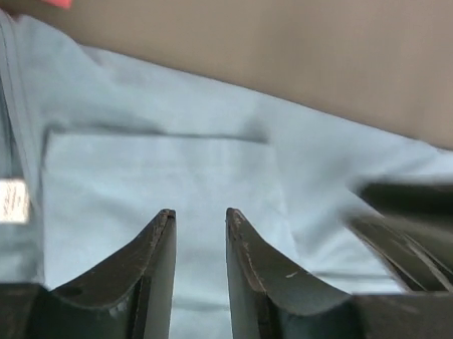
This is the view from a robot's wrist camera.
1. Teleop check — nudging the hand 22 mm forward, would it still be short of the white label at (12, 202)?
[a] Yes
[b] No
a
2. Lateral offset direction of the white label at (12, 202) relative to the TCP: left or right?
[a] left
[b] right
a
